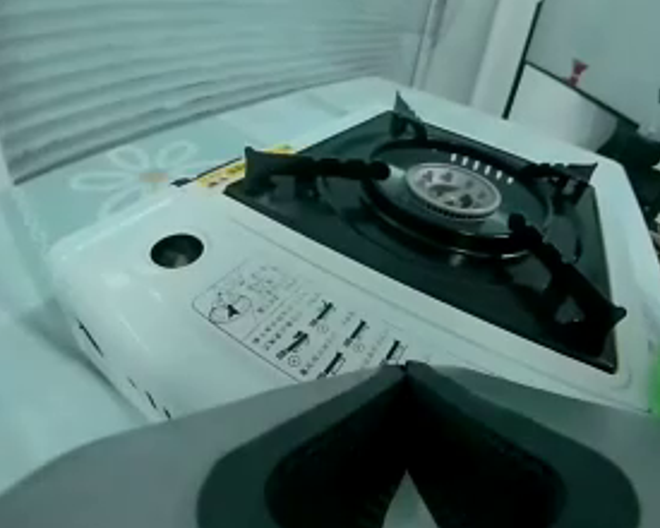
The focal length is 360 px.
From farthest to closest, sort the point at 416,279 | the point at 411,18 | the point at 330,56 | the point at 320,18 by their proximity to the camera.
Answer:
the point at 411,18, the point at 330,56, the point at 320,18, the point at 416,279

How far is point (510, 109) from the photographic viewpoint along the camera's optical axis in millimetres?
1732

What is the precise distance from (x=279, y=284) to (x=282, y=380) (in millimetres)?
43

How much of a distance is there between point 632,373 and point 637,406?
0.69 inches

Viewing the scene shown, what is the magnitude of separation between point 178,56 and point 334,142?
1.007 feet

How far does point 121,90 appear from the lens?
377 millimetres

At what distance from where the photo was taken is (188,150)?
39.9cm

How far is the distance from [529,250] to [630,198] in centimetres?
46.5

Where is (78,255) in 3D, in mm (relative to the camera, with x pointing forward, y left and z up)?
(152, 113, 0)

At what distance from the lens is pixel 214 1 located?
1.309 feet

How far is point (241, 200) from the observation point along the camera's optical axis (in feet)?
0.63

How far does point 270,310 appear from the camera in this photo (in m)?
0.14

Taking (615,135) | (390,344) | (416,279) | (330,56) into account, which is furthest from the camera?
(615,135)

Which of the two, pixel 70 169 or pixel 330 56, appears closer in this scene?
pixel 70 169

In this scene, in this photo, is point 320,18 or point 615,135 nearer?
point 320,18

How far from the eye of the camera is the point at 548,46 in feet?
4.01

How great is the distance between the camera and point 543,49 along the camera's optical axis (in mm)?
1268

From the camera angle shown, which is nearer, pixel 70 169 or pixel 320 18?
pixel 70 169

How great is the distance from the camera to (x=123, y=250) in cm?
15.6

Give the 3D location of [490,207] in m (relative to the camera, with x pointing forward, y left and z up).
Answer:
(0.215, -0.103, 0.034)

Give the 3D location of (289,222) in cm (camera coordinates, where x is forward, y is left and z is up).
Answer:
(18.4, 2.1, 2.1)

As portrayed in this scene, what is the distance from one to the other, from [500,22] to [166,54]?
2.02m

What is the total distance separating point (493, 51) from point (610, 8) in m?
1.02
